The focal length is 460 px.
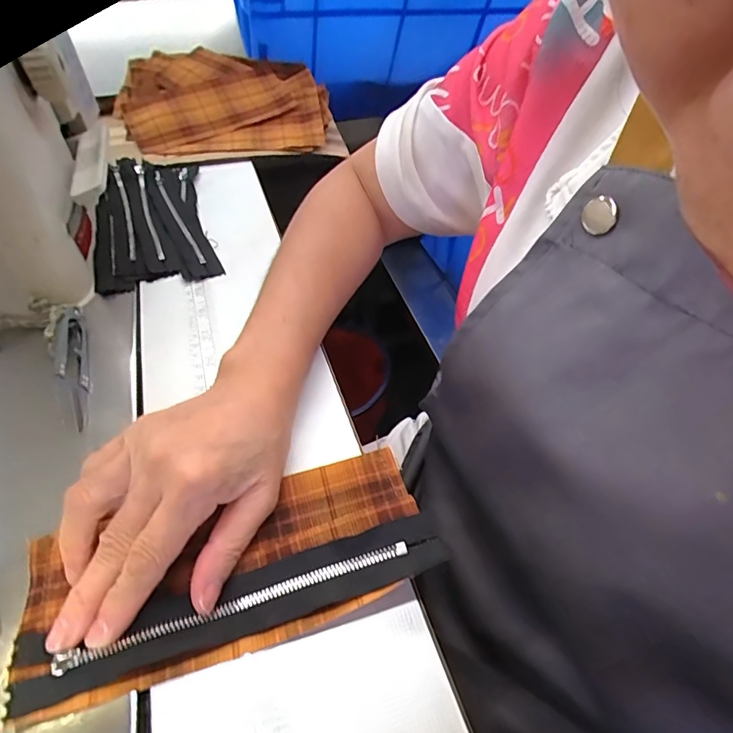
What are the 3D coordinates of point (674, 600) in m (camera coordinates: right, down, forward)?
(0.113, 0.086, 0.169)

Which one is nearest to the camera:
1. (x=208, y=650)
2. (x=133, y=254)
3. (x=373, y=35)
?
(x=208, y=650)

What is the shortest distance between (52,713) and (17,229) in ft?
0.91

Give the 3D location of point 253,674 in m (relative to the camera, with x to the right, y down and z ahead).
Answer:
(-0.048, 0.131, 0.195)

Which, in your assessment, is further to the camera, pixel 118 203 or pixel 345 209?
pixel 118 203

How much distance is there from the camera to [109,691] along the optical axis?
0.19m

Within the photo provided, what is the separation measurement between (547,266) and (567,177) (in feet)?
0.16

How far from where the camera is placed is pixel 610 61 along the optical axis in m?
0.20

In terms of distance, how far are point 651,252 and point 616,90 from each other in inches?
3.46

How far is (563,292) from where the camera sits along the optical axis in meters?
0.20

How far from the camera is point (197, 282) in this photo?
1.197ft

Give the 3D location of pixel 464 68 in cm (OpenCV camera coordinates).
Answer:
(5.9, -18.0, 27.8)

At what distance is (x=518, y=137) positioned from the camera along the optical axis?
9.04 inches

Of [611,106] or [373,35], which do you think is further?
[373,35]

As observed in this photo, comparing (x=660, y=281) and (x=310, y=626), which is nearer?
(x=660, y=281)

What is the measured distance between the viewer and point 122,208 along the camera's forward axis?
43.7cm

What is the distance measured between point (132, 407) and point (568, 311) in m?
0.37

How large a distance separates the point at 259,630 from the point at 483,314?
178mm

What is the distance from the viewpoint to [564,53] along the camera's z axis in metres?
0.21

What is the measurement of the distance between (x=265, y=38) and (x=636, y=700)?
74.9 centimetres

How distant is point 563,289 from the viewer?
7.87 inches

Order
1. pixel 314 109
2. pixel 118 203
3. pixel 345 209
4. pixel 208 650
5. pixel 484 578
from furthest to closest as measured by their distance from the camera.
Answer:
pixel 314 109
pixel 118 203
pixel 345 209
pixel 484 578
pixel 208 650

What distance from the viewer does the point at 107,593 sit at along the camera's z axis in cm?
20.1
